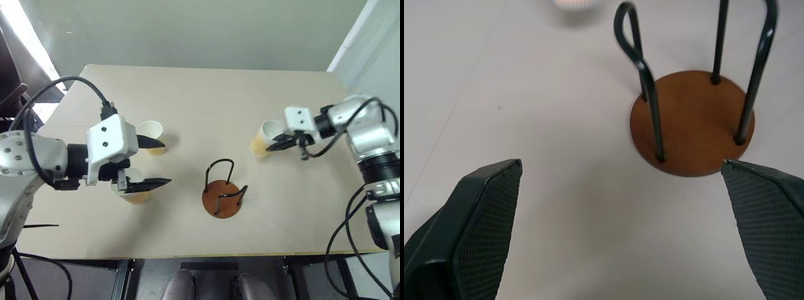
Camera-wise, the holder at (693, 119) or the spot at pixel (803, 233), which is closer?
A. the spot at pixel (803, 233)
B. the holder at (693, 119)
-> A
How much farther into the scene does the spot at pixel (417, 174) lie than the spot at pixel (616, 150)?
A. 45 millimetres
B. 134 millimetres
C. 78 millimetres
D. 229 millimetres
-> A
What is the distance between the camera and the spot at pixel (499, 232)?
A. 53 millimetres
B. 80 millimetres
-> B
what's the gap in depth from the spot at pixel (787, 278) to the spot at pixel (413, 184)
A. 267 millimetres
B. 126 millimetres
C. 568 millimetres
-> A
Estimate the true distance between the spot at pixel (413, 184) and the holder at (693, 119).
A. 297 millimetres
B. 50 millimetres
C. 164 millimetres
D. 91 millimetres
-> A
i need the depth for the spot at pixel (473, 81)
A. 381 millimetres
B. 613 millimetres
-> A
